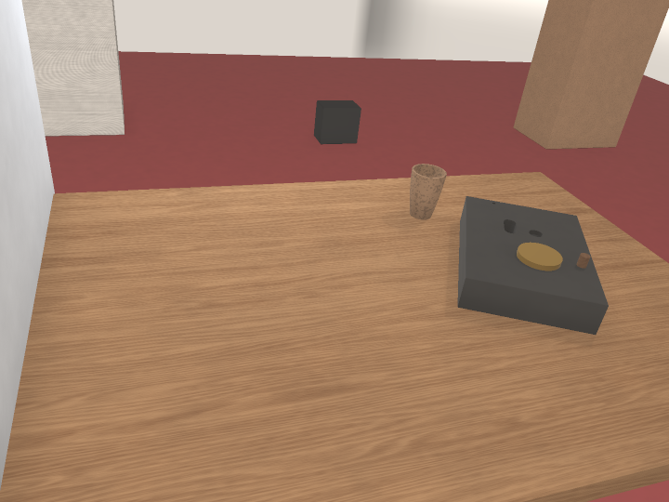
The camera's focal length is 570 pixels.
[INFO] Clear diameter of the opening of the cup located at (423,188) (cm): 4.4 cm
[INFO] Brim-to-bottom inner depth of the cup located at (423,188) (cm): 6.4 cm
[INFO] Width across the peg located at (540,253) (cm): 5.3 cm
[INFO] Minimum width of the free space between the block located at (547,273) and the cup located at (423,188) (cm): 3.6 cm
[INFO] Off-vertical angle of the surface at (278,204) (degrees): 90°
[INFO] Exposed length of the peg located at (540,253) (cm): 0.7 cm
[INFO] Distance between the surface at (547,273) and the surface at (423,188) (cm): 21.7 cm
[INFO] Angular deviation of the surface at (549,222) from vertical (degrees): 90°
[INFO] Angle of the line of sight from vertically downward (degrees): 58°
